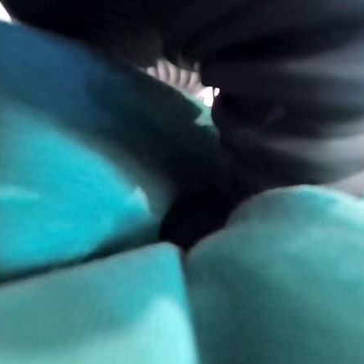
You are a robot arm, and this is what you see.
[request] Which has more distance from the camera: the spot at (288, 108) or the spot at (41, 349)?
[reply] The spot at (288, 108)
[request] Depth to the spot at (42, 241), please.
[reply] 50 millimeters
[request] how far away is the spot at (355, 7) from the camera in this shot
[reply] 49 millimeters
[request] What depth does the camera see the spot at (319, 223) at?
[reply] 47 millimeters
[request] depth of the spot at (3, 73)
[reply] 56 millimeters
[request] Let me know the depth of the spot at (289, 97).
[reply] 64 millimeters
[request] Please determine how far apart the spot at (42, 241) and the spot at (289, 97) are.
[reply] 64 millimeters
